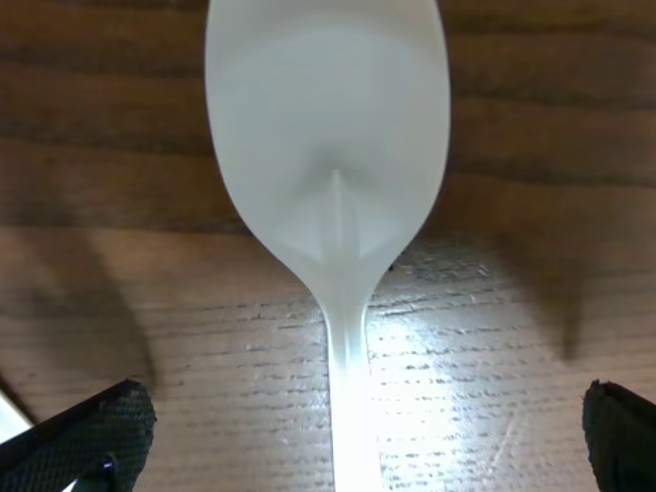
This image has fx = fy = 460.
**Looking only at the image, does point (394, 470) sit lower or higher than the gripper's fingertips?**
Point (394, 470) is lower in the image.

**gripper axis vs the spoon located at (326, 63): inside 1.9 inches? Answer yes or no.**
No

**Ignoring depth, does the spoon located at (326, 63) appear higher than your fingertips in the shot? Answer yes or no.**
Yes.

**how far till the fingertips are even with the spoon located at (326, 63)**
I'd say 8 millimetres.

